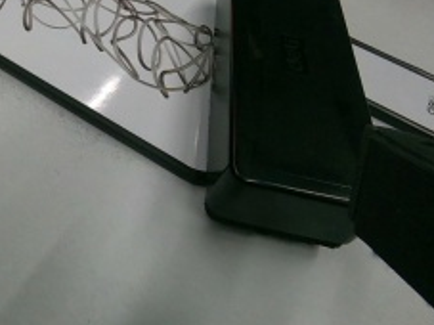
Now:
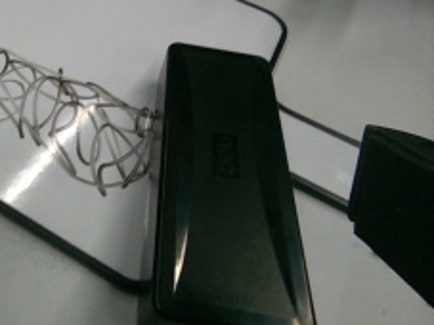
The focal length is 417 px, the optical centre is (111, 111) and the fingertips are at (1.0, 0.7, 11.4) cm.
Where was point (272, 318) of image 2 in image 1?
[339, 188]
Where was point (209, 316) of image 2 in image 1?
[284, 184]
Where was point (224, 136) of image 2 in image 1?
[291, 39]
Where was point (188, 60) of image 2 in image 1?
out of view
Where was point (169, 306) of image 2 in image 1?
[247, 174]
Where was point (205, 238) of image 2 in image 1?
[277, 121]
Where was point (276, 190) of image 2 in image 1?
[345, 86]
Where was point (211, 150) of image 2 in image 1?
[279, 50]
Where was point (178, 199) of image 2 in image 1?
[250, 87]
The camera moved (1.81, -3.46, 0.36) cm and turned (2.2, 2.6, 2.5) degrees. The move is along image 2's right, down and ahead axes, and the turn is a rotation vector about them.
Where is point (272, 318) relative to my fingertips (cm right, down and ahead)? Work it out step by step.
Same point in image 1: (339, 188)
Lens distortion: small
Corrected for the turn = (339, 188) rotated by (-2.2, -2.6, -2.5) degrees = (320, 193)
Parallax in y = 193 - 318 = -125 px
Pixels from centre = 193 - 111 = 82 px
Depth = (focal length * move down - pixels from centre * move ahead) / parallax = (417 * (-3.46) - 82 * 0.36) / (-125) = (-1442.82 - 29.52) / (-125) = -1472.34 / (-125) = 11.8 cm
Right of the camera = (x - centre x) * depth / focal length = (272 - 111) * 11.8 / 417 = 4.6 cm
Down from the camera = (y - centre y) * depth / focal length = (318 - 111) * 11.8 / 417 = 5.9 cm
Offset = (right, down, depth) - fingertips = (4.6, 5.9, 11.8) - (1.0, 0.7, 11.4) = (3.6, 5.2, 0.4) cm
Between the fingers? no
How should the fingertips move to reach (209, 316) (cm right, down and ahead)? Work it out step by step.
Same point in image 1: (284, 184)
Lens distortion: small
Corrected for the turn = (284, 184) rotated by (-2.2, -2.6, -2.5) degrees = (267, 192)
Parallax in y = 192 - 316 = -124 px
Pixels from centre = 192 - 111 = 81 px
Depth = (focal length * move down - pixels from centre * move ahead) / parallax = (417 * (-3.46) - 81 * 0.36) / (-124) = (-1442.82 - 29.16) / (-124) = -1471.98 / (-124) = 11.9 cm
Right of the camera = (x - centre x) * depth / focal length = (209 - 111) * 11.9 / 417 = 2.8 cm
Down from the camera = (y - centre y) * depth / focal length = (316 - 111) * 11.9 / 417 = 5.9 cm
Offset = (right, down, depth) - fingertips = (2.8, 5.9, 11.9) - (1.0, 0.7, 11.4) = (1.8, 5.2, 0.5) cm
Between the fingers? no
